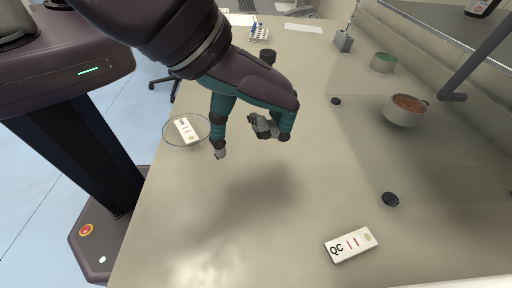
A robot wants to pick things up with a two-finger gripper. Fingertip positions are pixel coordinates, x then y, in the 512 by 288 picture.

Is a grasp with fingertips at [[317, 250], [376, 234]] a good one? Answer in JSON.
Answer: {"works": true}

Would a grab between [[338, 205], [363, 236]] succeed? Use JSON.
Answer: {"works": false, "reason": "finger_hits_object"}

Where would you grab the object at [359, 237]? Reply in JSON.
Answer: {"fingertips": [[317, 248], [379, 240]]}

